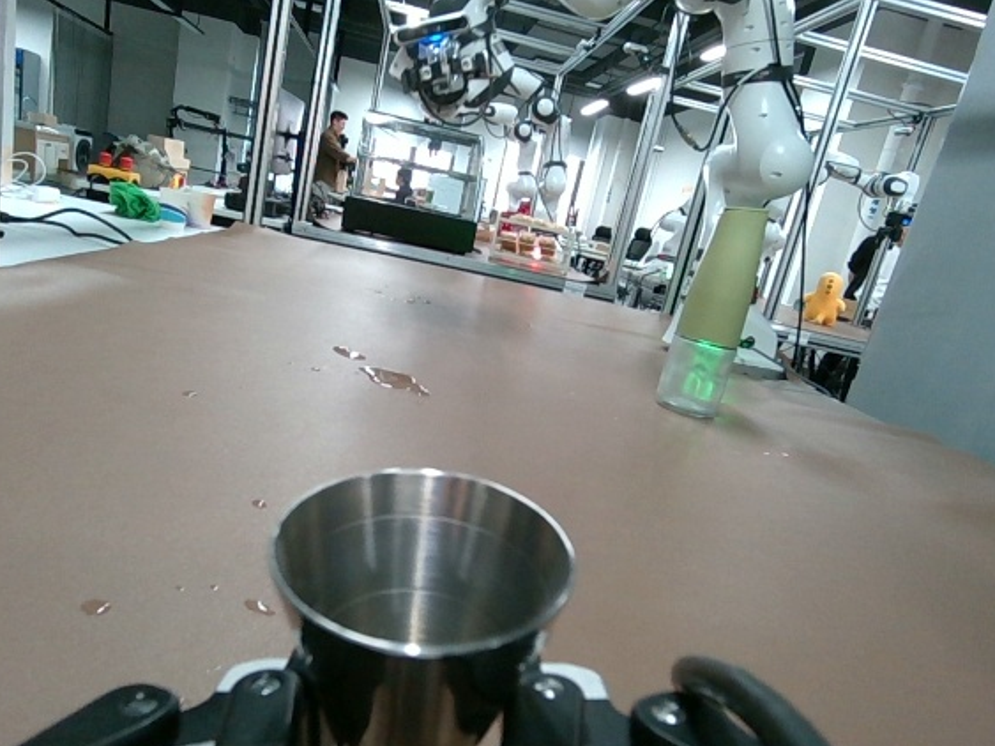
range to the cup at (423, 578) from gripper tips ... 3.0cm
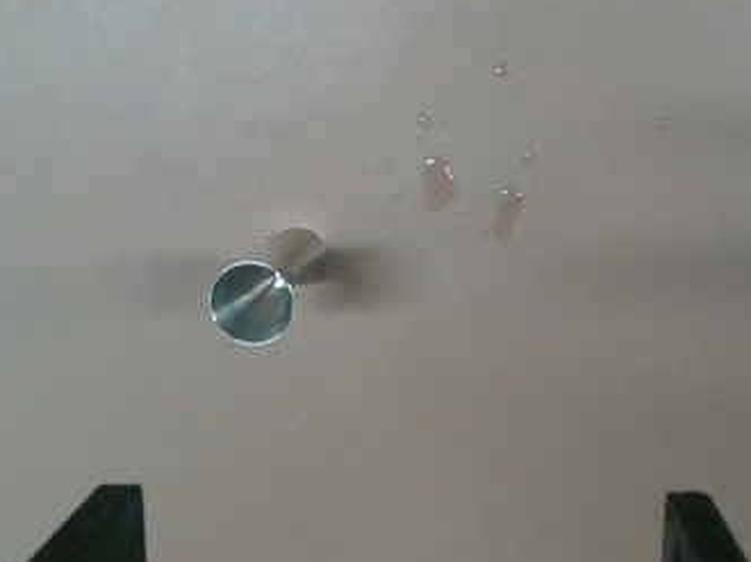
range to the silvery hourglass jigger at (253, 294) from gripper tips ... 35.4cm
